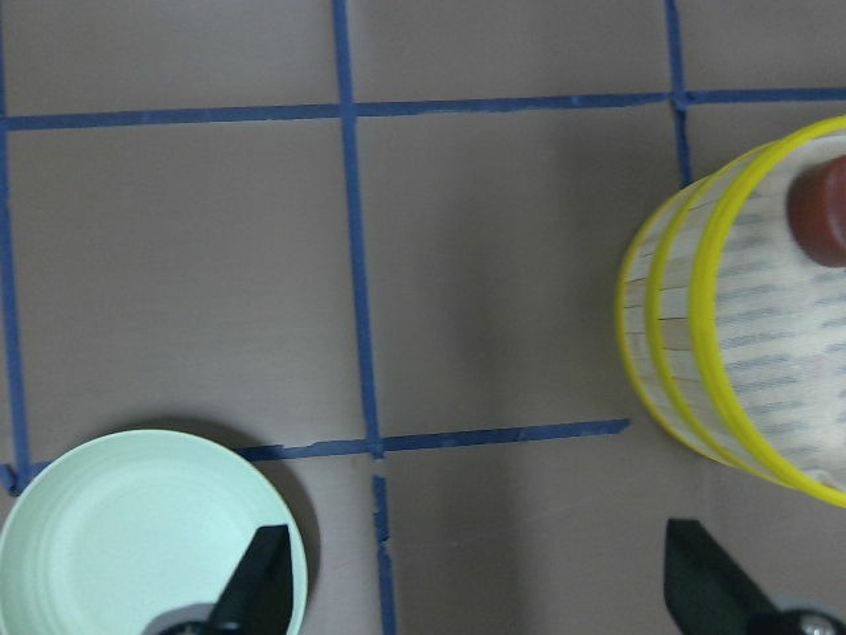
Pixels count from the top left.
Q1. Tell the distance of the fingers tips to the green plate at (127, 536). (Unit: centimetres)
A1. The green plate at (127, 536) is 35.1 cm away.

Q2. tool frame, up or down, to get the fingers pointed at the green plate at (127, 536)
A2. Go down.

